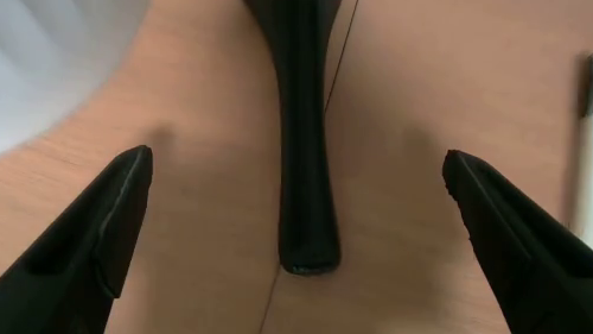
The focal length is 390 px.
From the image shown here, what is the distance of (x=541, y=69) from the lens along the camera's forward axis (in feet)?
0.582

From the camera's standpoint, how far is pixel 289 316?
0.415 ft

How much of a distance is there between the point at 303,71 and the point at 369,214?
5.7 centimetres

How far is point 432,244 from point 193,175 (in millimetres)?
88

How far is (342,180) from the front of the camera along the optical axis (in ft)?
0.474

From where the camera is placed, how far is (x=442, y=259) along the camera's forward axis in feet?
0.455

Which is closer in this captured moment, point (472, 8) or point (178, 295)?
point (178, 295)

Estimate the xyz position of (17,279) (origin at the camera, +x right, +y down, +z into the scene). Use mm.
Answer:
(-51, 21, 67)

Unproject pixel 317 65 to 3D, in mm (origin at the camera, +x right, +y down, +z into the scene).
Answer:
(8, -38, 146)

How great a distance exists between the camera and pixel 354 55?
0.167 metres

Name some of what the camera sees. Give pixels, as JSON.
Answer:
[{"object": "holder", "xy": [1, 51]}]

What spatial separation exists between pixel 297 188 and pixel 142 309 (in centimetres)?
6.3

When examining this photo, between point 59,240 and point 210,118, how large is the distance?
0.252 ft

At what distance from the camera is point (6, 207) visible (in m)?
0.122

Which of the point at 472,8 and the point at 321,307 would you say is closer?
the point at 321,307

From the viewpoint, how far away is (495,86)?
0.171 meters

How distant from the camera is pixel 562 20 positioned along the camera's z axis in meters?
0.190
